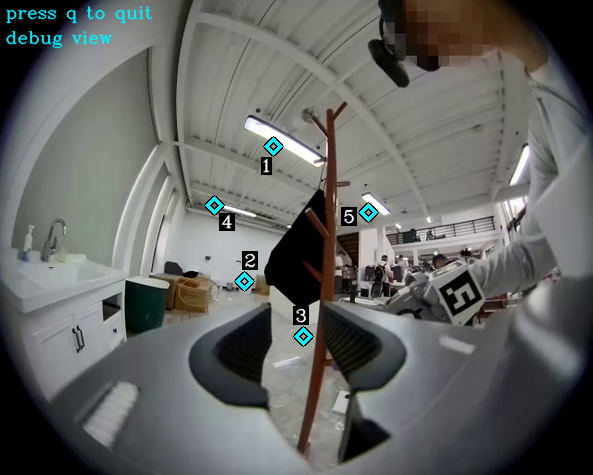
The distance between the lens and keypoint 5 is 3.99 m.
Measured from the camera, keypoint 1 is 2.01 m away.
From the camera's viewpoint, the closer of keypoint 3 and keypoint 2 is keypoint 3.
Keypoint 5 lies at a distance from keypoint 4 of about 4.86 m.
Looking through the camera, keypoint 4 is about 4.08 m away.
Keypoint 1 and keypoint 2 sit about 4.01 m from each other.
